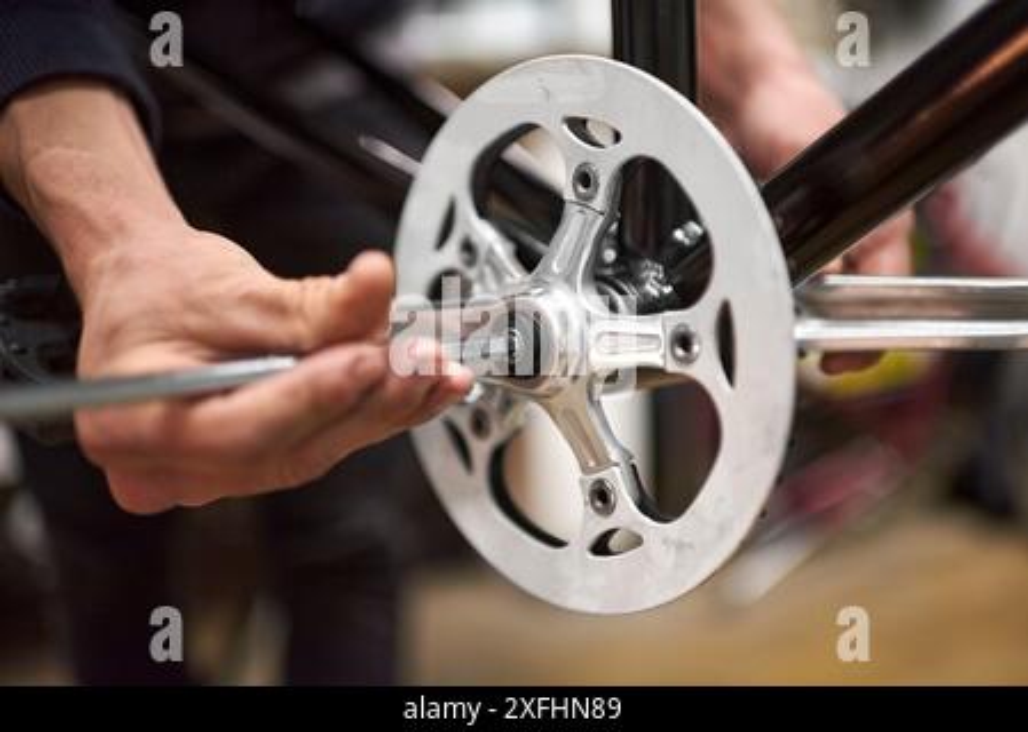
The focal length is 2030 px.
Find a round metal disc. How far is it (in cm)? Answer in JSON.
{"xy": [726, 287], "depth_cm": 67.3}
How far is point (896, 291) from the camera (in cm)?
77.6
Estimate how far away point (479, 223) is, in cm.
77.6
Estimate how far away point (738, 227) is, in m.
0.663
